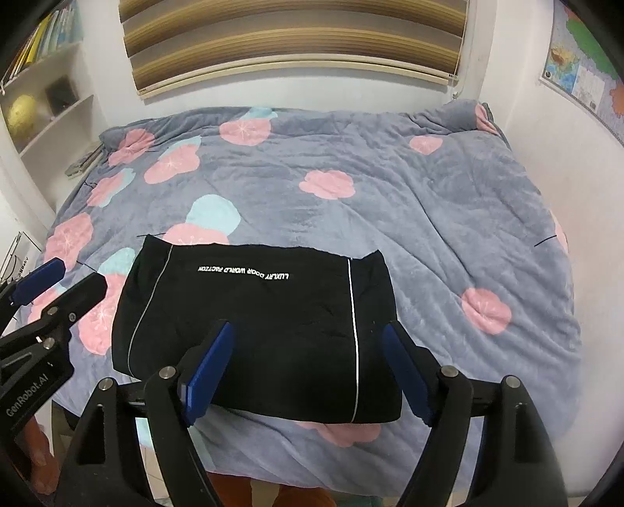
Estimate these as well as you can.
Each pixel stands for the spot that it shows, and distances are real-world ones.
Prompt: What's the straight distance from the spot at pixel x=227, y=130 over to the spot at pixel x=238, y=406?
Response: around 88.6 centimetres

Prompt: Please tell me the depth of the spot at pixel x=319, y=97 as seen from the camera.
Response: around 80.1 centimetres

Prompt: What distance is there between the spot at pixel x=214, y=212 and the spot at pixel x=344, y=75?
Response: around 70.3 centimetres

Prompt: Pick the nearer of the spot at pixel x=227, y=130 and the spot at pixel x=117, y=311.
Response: the spot at pixel x=117, y=311

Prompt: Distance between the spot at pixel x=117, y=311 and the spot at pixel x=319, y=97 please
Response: around 96.5 centimetres

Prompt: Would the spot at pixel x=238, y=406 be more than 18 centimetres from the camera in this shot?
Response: yes

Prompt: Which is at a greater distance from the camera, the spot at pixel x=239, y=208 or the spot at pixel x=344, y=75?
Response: the spot at pixel x=344, y=75

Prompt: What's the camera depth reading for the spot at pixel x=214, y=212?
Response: around 58.1 centimetres

